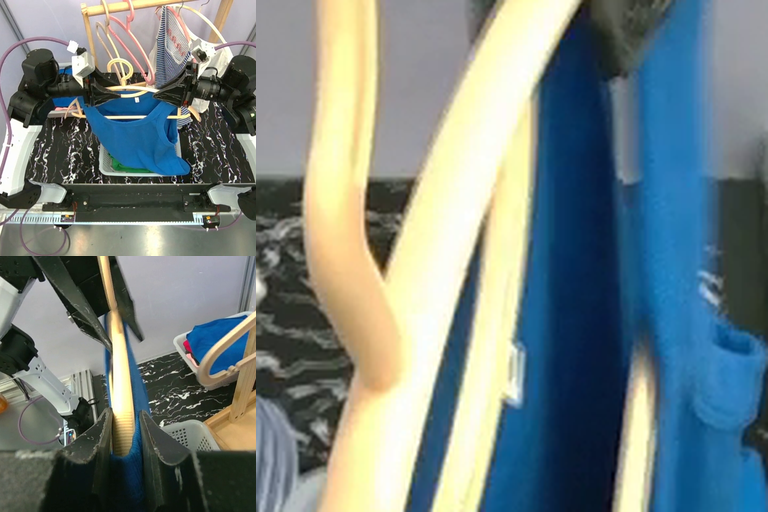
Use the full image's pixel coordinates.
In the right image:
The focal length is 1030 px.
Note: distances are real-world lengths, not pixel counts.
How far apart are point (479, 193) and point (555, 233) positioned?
0.074 metres

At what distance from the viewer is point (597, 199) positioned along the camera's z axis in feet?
0.769

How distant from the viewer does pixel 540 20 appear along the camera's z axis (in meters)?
0.173

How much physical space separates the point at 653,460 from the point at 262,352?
0.601m

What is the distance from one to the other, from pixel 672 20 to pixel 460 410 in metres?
0.104

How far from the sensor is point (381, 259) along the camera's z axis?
33.41 inches

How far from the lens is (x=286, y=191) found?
35.94 inches

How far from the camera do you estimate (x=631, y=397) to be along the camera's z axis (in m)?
0.237

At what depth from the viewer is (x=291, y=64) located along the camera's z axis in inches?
35.70

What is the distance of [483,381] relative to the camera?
0.507ft

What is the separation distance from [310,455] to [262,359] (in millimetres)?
100

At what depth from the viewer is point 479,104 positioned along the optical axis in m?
0.156

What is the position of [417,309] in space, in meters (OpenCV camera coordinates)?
(-0.012, 0.007, 0.133)

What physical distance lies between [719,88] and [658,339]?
70.5 centimetres

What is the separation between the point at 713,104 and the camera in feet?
3.016

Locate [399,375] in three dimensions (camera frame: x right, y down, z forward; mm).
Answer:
(-14, 15, 126)

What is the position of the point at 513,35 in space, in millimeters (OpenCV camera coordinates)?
(0, -34, 168)
